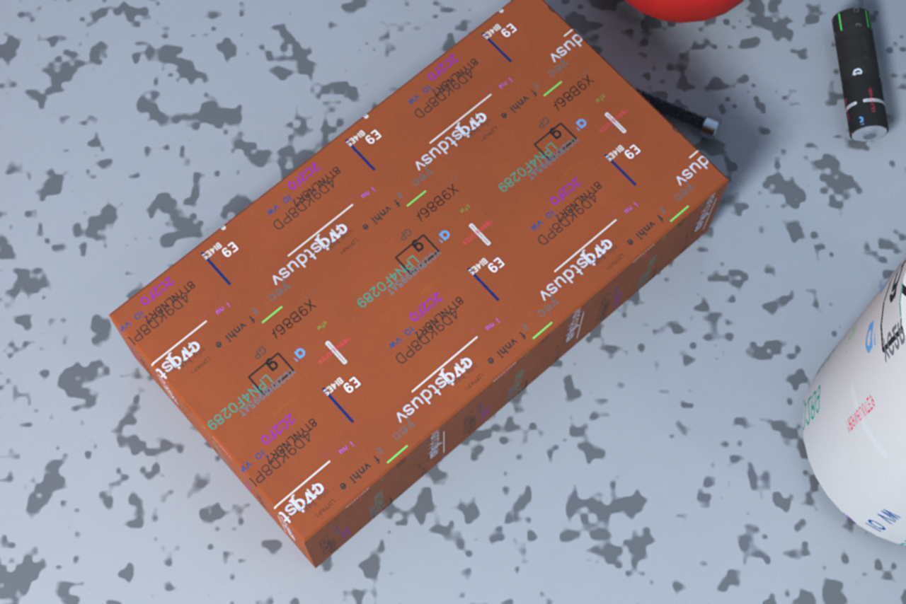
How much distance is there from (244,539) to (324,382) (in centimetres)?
7.0

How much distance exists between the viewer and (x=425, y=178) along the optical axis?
0.521 metres

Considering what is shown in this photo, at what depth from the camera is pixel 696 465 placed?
0.536m

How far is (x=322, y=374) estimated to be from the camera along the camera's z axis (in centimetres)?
49.7

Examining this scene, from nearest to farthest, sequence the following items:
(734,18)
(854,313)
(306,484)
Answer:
1. (306,484)
2. (854,313)
3. (734,18)

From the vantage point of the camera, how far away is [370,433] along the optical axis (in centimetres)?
49.0

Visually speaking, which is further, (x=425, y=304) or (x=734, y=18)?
(x=734, y=18)

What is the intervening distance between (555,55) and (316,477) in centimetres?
17.1

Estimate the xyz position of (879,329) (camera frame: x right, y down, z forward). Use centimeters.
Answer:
(12.3, 0.8, 44.1)

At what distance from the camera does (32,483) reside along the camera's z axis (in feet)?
1.746

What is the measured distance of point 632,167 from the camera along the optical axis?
52.3cm

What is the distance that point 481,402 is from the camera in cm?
51.0

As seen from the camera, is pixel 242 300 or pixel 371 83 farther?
pixel 371 83

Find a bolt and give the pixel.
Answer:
(684, 116)

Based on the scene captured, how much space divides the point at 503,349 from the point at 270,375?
0.250 feet

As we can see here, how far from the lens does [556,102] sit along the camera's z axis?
531mm

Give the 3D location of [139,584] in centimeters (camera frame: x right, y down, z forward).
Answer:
(-10.7, 9.6, 52.1)

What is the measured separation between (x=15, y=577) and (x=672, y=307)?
0.249m
